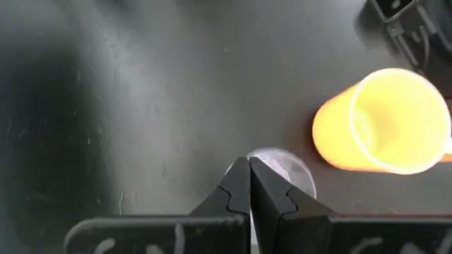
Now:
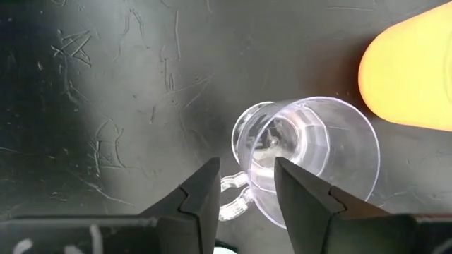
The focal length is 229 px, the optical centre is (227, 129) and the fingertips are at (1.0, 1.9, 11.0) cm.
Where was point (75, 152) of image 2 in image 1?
[106, 202]
